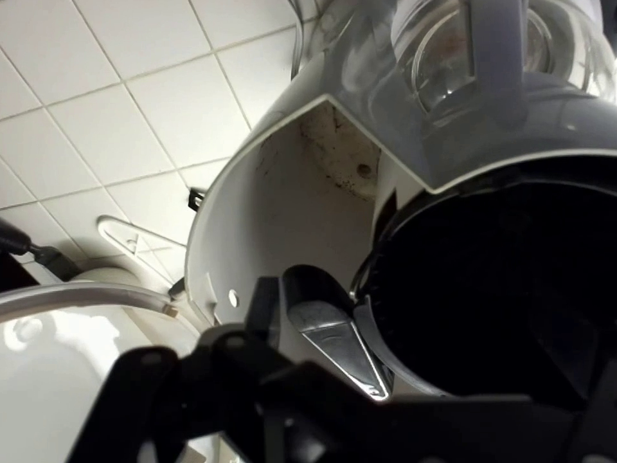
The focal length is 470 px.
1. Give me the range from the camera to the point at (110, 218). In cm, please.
63.6
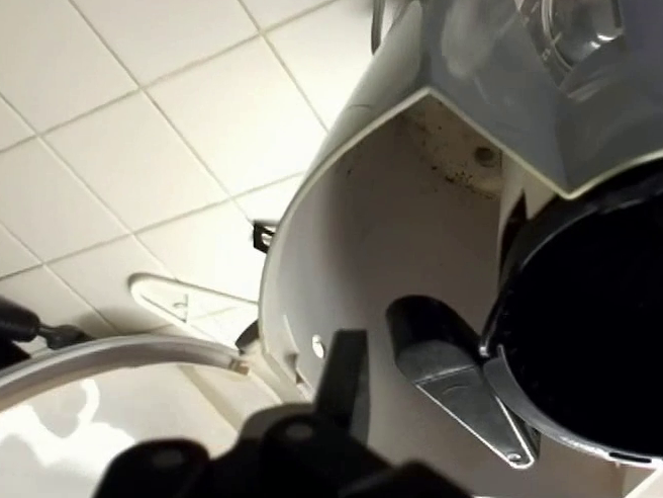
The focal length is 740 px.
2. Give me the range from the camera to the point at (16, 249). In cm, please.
73.9
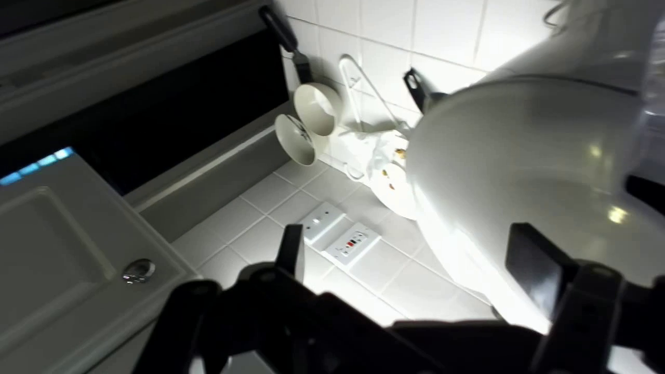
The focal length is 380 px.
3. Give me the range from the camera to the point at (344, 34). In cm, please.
72.1
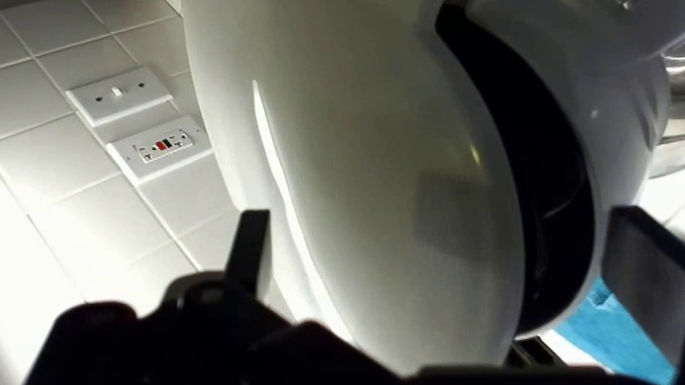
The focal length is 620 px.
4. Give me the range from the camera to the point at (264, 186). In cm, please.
28.0
